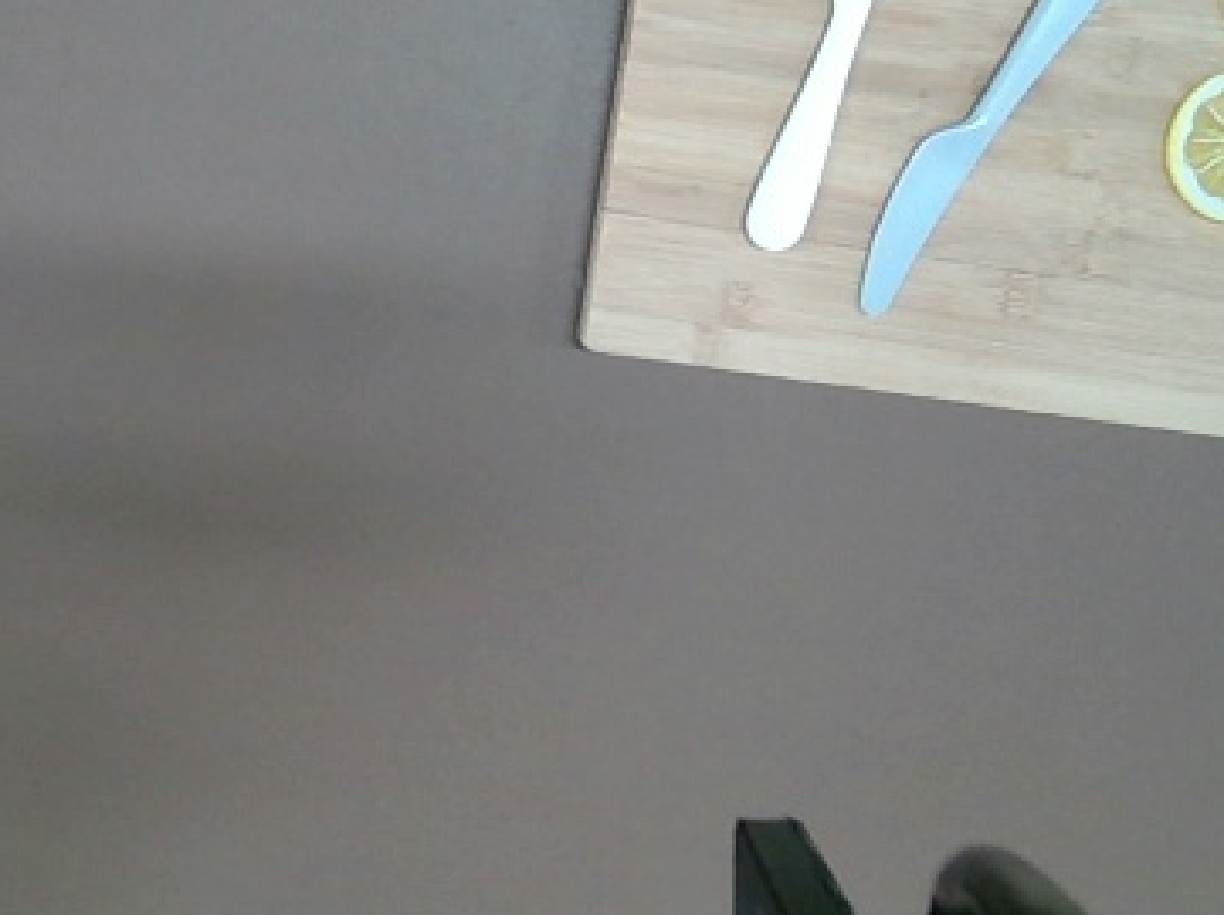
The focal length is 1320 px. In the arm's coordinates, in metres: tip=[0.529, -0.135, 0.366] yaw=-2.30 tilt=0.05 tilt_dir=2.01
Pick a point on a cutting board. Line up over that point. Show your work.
Cutting board: at (1076, 293)
Spot straight below the gripper: (413, 365)
Gap right in the picture ≈ 0.260 m
Gap up in the picture ≈ 0.029 m
Picture right, in the arm's axes = (cos(yaw), sin(yaw)) = (cos(-2.30), sin(-2.30)) = (-0.666, -0.746)
Picture up, in the arm's axes = (-sin(yaw), cos(yaw)) = (0.746, -0.666)
Move = gap right × picture right + gap up × picture up = 0.260 × (-0.666, -0.746) + 0.029 × (0.746, -0.666) = (-0.152, -0.213) m
Target = tip + move = (0.529, -0.135) + (-0.152, -0.213) = (0.377, -0.348) m
Distance to move = √((-0.152)² + (-0.213)²) = 0.262 m
Lined up already (within 0.02 m)? 0.262 ≥ 0.02, so no
